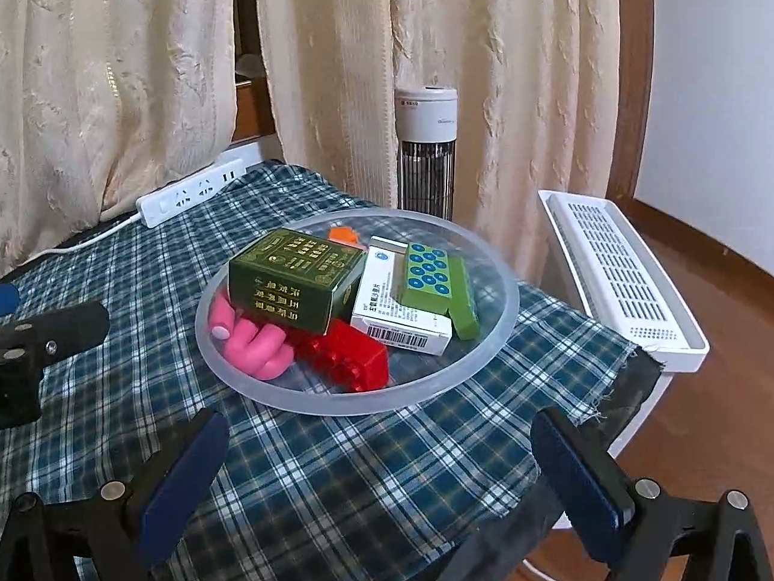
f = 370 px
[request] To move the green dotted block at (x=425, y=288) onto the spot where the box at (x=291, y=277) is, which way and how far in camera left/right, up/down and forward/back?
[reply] 7.6 cm left, 0.5 cm up, 3.4 cm back
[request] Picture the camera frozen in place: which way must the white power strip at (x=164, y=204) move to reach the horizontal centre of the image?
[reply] Right
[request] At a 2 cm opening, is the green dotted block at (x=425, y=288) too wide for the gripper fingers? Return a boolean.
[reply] True
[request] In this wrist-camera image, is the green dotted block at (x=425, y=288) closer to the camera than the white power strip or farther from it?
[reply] Closer
